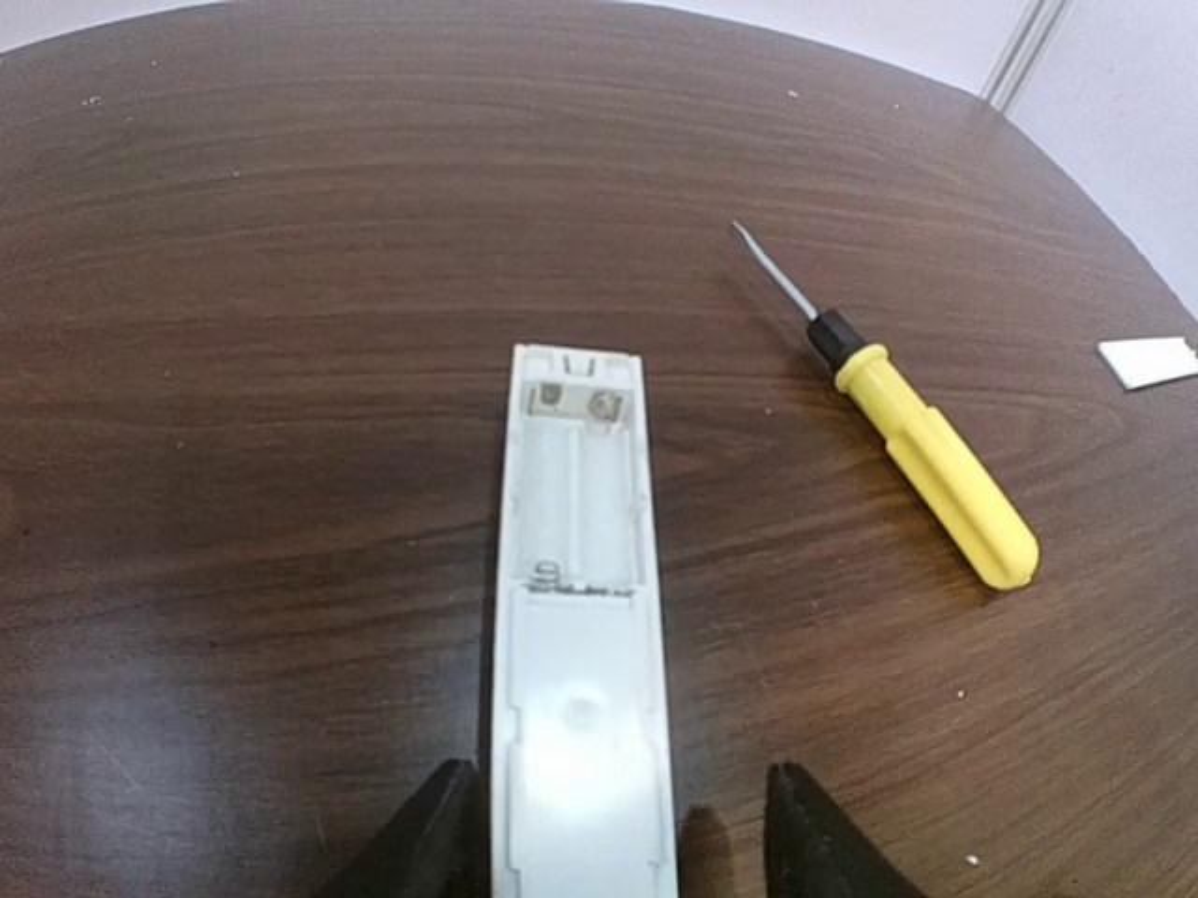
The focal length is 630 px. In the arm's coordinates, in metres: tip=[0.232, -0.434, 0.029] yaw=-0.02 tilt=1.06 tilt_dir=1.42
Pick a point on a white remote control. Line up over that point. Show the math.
White remote control: at (579, 655)
Where the gripper would land: (621, 792)
Offset right in the picture ≈ -0.008 m
Offset up in the picture ≈ 0.022 m
Picture right, in the arm's axes = (cos(yaw), sin(yaw)) = (cos(-0.02), sin(-0.02)) = (1.000, -0.020)
Picture up, in the arm's axes = (-sin(yaw), cos(yaw)) = (0.020, 1.000)
Move = offset right * picture right + offset up * picture up = -0.008 * (1.000, -0.020) + 0.022 * (0.020, 1.000) = (-0.008, 0.022) m
Target = tip + move = (0.232, -0.434) + (-0.008, 0.022) = (0.224, -0.412) m
Length of the move = sqrt((-0.008)^2 + 0.022^2) = 0.023 m
Lined up before moving (within 0.02 m)? 0.023 >= 0.02, so no
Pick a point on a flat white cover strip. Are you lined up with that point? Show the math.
Flat white cover strip: at (1146, 360)
Where the gripper would land: (621, 792)
Offset right in the picture ≈ 0.305 m
Offset up in the picture ≈ 0.193 m
Picture right, in the arm's axes = (cos(yaw), sin(yaw)) = (cos(-0.02), sin(-0.02)) = (1.000, -0.020)
Picture up, in the arm's axes = (-sin(yaw), cos(yaw)) = (0.020, 1.000)
Move = offset right * picture right + offset up * picture up = 0.305 * (1.000, -0.020) + 0.193 * (0.020, 1.000) = (0.309, 0.187) m
Target = tip + move = (0.232, -0.434) + (0.309, 0.187) = (0.541, -0.247) m
Length of the move = sqrt(0.309^2 + 0.187^2) = 0.361 m
Lined up (within 0.02 m)? 0.361 >= 0.02, so no
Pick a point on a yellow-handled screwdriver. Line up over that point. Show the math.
Yellow-handled screwdriver: at (931, 468)
Where the gripper would land: (621, 792)
Offset right in the picture ≈ 0.089 m
Offset up in the picture ≈ 0.082 m
Picture right, in the arm's axes = (cos(yaw), sin(yaw)) = (cos(-0.02), sin(-0.02)) = (1.000, -0.020)
Picture up, in the arm's axes = (-sin(yaw), cos(yaw)) = (0.020, 1.000)
Move = offset right * picture right + offset up * picture up = 0.089 * (1.000, -0.020) + 0.082 * (0.020, 1.000) = (0.091, 0.080) m
Target = tip + move = (0.232, -0.434) + (0.091, 0.080) = (0.323, -0.354) m
Length of the move = sqrt(0.091^2 + 0.080^2) = 0.121 m
Lined up before moving (within 0.02 m)? 0.121 >= 0.02, so no
